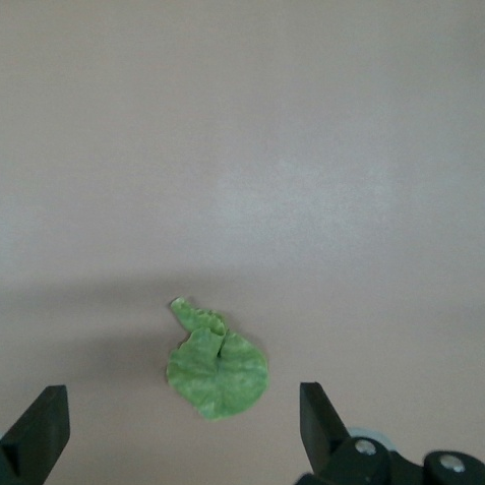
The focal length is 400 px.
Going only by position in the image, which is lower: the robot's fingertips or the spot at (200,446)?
the spot at (200,446)
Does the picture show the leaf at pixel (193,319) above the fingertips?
yes
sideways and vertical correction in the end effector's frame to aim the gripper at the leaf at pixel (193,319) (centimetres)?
0.6 to the left / 5.7 down
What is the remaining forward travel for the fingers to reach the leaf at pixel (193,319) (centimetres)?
27.8
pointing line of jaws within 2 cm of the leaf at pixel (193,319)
no
